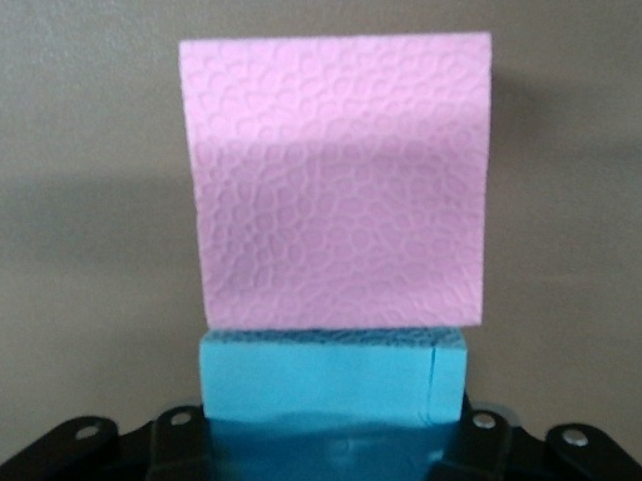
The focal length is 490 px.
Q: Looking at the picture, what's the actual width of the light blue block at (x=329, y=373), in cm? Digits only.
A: 2
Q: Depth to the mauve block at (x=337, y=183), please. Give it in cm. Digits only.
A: 9
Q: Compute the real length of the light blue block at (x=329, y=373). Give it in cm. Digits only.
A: 6
